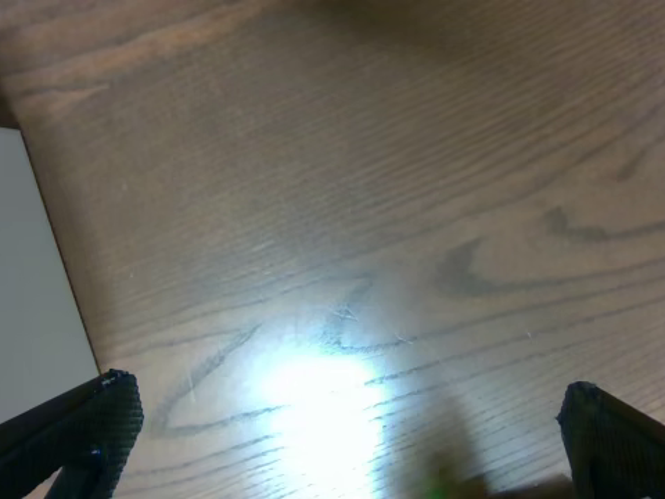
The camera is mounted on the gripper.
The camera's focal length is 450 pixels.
In three-dimensional space, how far apart are pixel x=492, y=322 and pixel x=208, y=234?
20.1 centimeters

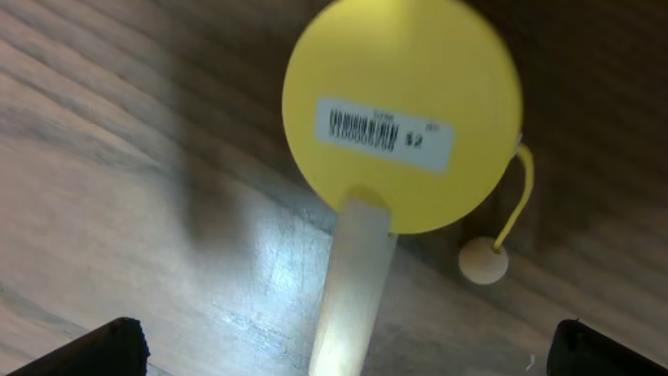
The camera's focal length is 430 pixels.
In three-dimensional space, how far apart are pixel x=666, y=135 and pixel x=93, y=142?
14.3 centimeters

